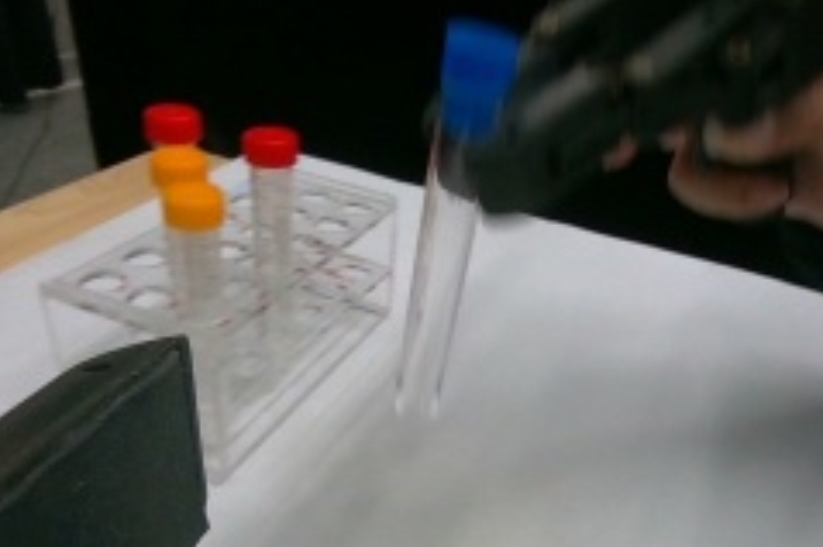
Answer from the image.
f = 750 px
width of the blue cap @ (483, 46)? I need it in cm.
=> 1.4
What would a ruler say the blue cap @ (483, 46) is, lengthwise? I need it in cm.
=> 2.4
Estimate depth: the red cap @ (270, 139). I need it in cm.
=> 29.7
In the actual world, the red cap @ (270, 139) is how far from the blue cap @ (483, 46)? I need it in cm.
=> 16.2
